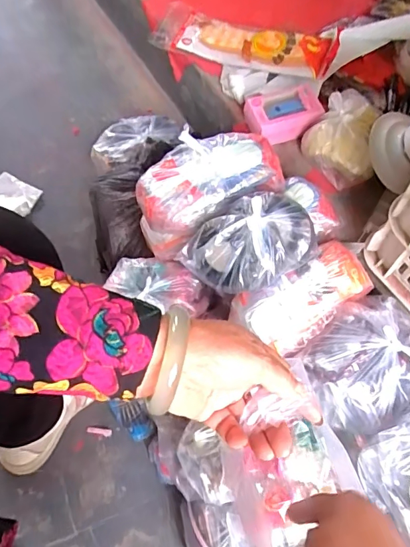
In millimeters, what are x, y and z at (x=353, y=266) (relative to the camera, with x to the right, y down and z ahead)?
(190, -9, 563)

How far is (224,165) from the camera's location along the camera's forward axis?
23.00 inches

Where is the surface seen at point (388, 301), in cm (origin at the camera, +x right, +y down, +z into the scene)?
(24.2, 3.7, 57.8)

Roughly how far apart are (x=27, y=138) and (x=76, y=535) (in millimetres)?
818

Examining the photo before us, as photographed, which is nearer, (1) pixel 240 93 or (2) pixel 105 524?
(2) pixel 105 524

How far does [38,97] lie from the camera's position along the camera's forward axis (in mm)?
1065

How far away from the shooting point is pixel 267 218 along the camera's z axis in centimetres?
54.6

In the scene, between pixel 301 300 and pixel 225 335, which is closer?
pixel 225 335

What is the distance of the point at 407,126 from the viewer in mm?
632

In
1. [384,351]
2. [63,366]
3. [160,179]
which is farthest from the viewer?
[160,179]

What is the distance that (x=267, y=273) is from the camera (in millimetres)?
543

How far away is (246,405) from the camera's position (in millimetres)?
334

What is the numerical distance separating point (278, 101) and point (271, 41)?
0.154 m

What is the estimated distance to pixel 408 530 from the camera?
0.472 m

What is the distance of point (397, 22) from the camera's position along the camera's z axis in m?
0.769

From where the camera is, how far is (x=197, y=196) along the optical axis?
576mm

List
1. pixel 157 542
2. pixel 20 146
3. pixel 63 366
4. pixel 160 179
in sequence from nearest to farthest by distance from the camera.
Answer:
1. pixel 63 366
2. pixel 160 179
3. pixel 157 542
4. pixel 20 146

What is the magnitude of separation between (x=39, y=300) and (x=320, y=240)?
1.444 ft

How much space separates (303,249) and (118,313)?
12.97 inches

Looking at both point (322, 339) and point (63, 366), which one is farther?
point (322, 339)

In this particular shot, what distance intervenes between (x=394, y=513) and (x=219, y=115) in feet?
2.168

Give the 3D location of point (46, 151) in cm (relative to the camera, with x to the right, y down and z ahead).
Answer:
(-36.1, -27.8, 102.2)
